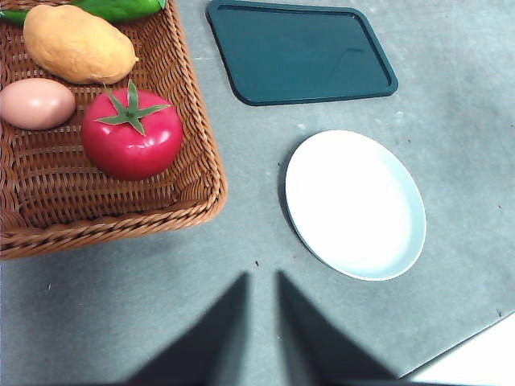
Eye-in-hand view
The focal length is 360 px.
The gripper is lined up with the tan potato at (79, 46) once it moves 0.162 m left and 0.079 m up.
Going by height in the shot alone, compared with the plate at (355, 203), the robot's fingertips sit lower.
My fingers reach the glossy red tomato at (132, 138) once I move 0.105 m left, 0.010 m up and 0.183 m forward.
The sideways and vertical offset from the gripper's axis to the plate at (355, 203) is 0.110 m right and 0.096 m down.
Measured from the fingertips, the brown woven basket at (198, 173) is 0.227 m away.
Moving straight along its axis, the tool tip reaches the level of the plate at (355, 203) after 0.305 m.
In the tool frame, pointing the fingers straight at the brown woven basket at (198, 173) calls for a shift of 0.061 m left and 0.029 m down.
